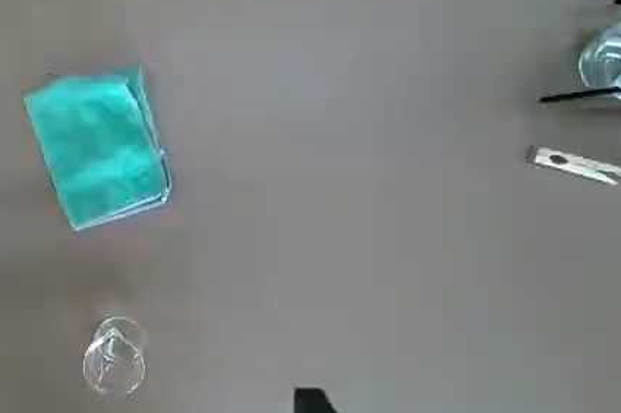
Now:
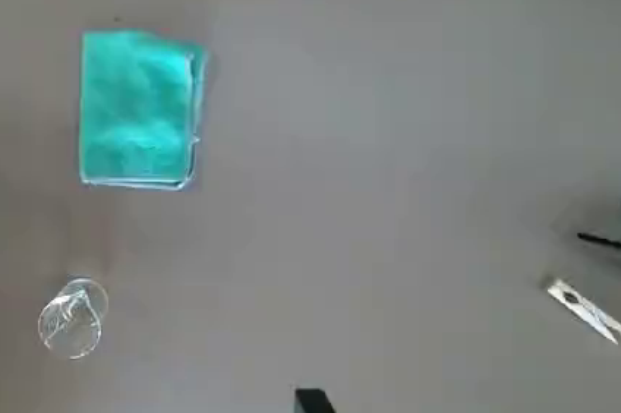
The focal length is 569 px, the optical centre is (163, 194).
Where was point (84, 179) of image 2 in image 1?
[75, 227]
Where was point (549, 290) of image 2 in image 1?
[535, 159]
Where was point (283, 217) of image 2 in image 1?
[268, 190]
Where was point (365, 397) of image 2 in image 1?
[410, 324]
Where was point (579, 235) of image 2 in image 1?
[542, 99]
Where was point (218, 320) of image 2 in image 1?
[248, 306]
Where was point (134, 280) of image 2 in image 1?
[156, 301]
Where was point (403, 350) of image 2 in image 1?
[426, 268]
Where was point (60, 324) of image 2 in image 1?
[105, 366]
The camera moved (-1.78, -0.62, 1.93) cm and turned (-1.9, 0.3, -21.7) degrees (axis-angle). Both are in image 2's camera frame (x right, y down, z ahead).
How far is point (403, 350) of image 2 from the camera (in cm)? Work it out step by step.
Same point in image 1: (426, 268)
Lens distortion: small
Corrected for the turn = (426, 268) rotated by (1.9, -0.3, 21.7) degrees = (379, 340)
Shift in x = 379 − 403 = -24 px
Pixels from centre = 379 − 163 = 216 px
Depth = (focal length × move right − pixels from centre × move ahead) / shift = (569 × (-1.78) − 216 × 1.93) / (-24) = (-1012.82 − 416.88) / (-24) = -1429.7 / (-24) = 59.6 cm
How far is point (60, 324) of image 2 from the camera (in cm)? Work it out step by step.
Same point in image 1: (105, 366)
Lens distortion: small
Corrected for the turn = (105, 366) rotated by (1.9, -0.3, 21.7) degrees = (47, 312)
Shift in x = 47 − 60 = -13 px
Pixels from centre = 47 − 163 = -116 px
Depth = (focal length × move right − pixels from centre × move ahead) / shift = (569 × (-1.78) − (-116) × 1.93) / (-13) = (-1012.82 − (-223.88)) / (-13) = -788.94 / (-13) = 60.7 cm
